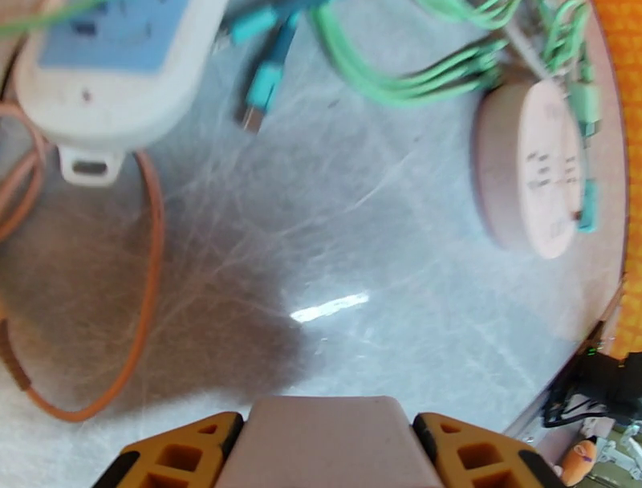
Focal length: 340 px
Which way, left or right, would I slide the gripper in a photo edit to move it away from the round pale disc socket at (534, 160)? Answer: left
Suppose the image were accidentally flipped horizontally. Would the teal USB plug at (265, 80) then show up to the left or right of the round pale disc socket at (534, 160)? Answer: right
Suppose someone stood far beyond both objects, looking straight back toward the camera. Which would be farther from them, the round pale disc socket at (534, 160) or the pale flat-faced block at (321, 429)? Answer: the pale flat-faced block
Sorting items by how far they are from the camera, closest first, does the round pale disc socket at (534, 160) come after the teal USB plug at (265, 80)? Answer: yes
